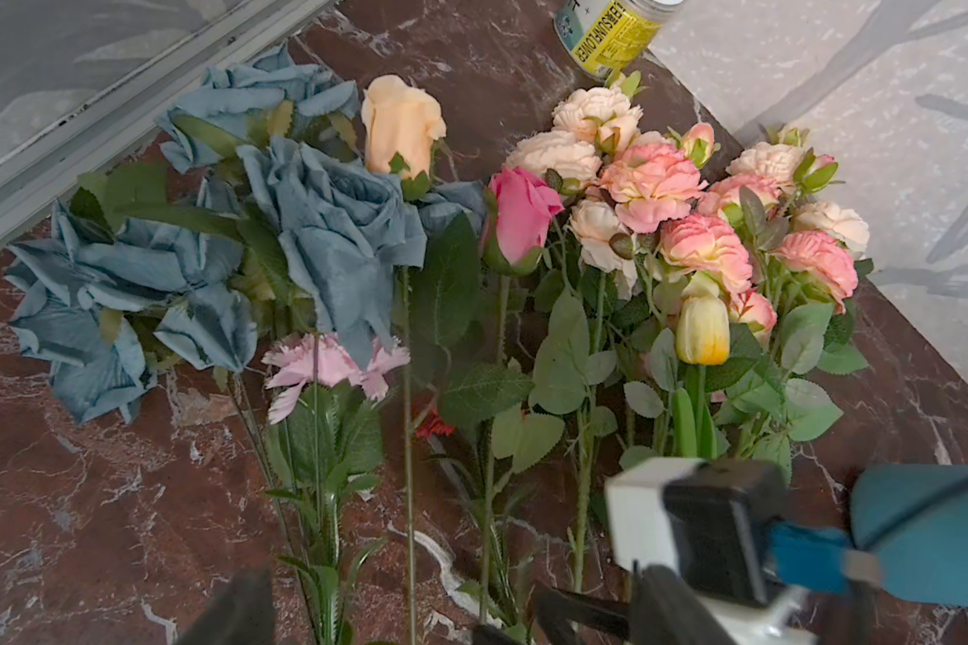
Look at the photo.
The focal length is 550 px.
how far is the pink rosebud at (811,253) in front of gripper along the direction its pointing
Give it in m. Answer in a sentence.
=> The approach depth from the fingertips to the pink rosebud at (811,253) is about 0.335 m.
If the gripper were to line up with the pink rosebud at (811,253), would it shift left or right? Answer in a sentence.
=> To grasp the pink rosebud at (811,253), the jaws have to slide right.
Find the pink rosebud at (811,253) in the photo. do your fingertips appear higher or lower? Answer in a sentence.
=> The fingertips are lower in the photo.
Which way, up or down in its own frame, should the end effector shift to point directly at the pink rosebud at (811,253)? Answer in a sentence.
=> In gripper coordinates, pointing straight at the pink rosebud at (811,253) requires the gripper to move down.
